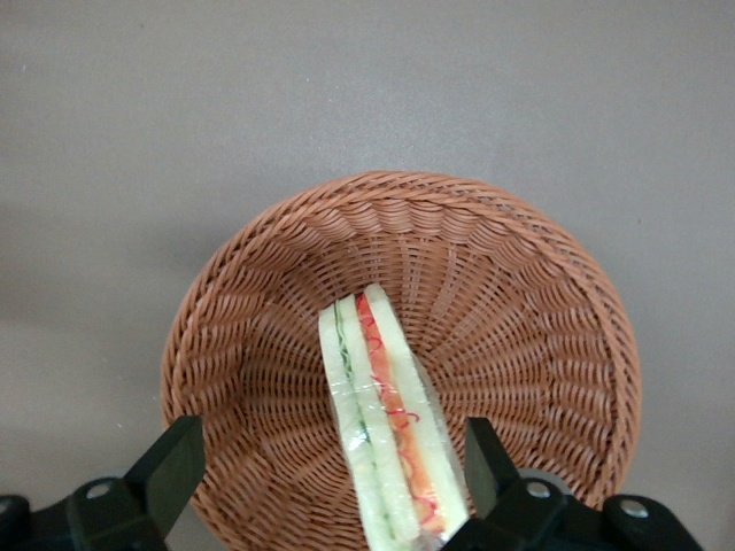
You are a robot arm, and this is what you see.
Depth reading at the sandwich? A rough figure will do. 23 cm
can u tell if the sandwich is left or right of gripper Right
how much to nudge the hand left or right for the basket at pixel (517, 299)
A rough figure will do. 11 cm to the right
Up or down relative to the camera picture to get the arm pointing at the basket? Up
Is the basket beyond where the jaws end up after a 7 cm advance along their pointing direction? Answer yes or no. Yes
